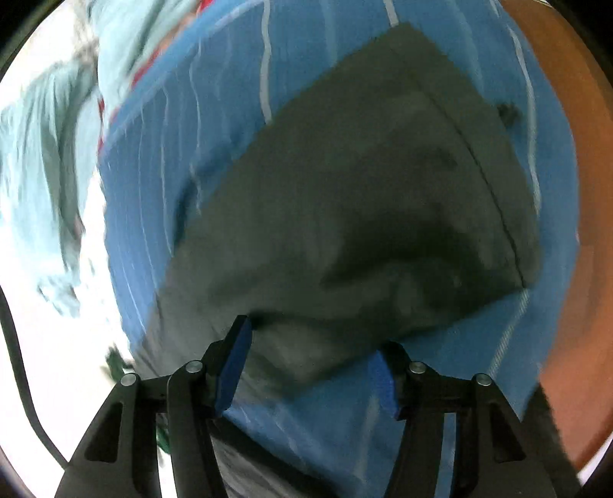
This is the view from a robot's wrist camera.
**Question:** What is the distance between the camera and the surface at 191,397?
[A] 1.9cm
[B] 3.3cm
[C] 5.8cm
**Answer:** C

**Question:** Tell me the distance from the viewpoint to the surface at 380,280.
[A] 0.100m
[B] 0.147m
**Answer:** A

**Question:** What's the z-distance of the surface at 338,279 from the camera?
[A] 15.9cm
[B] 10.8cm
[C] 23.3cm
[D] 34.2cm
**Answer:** B

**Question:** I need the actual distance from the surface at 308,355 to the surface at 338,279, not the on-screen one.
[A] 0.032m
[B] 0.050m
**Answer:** B

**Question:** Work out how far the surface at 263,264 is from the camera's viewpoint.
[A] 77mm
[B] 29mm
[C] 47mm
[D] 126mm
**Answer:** D

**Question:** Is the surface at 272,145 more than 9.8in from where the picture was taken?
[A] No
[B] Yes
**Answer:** A

